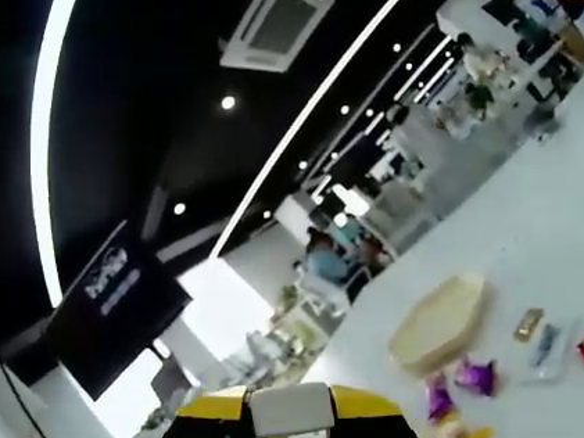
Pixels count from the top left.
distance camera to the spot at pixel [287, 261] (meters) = 6.22
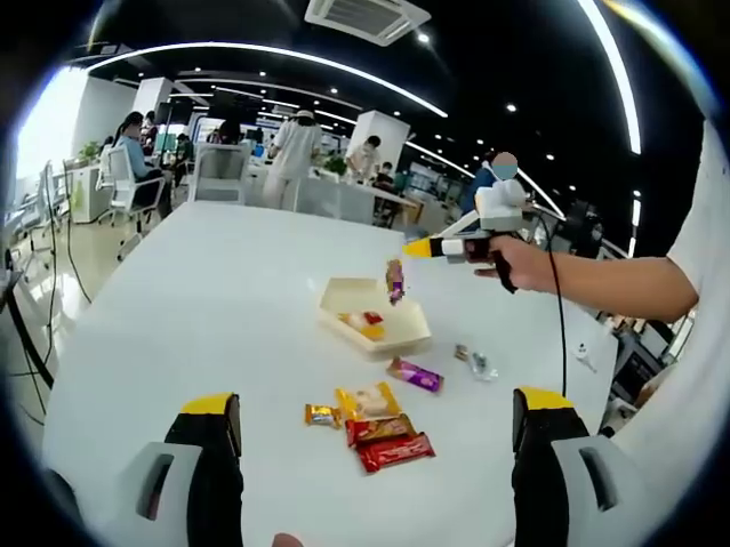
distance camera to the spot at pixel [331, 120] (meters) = 5.71
